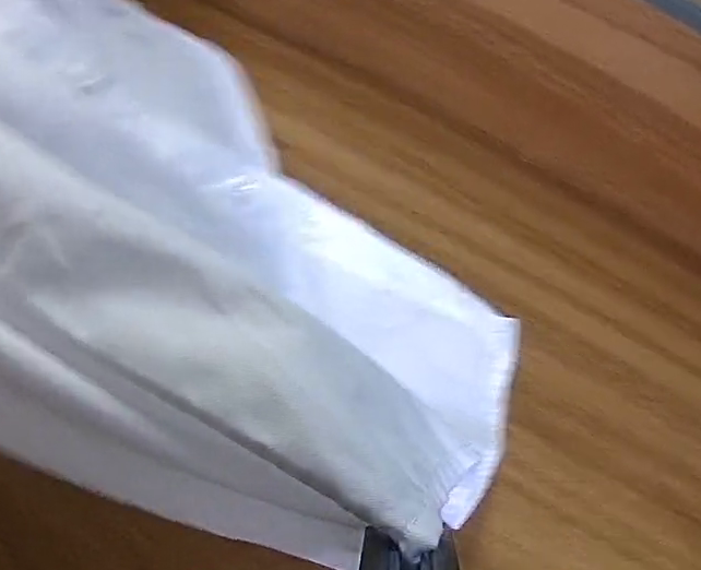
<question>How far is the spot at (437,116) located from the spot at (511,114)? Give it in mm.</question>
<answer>49 mm</answer>
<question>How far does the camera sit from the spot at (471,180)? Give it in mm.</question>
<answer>462 mm</answer>
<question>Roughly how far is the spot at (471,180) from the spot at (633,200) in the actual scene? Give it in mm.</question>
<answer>95 mm</answer>
